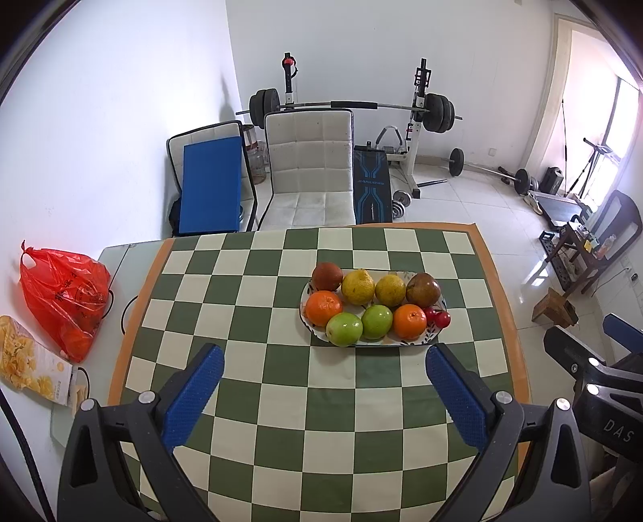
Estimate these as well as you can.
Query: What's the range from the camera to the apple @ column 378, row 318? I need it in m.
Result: 0.401 m or so.
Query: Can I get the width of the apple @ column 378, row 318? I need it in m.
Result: Looks like 0.053 m.
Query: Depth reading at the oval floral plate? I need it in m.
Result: It's about 0.415 m away.
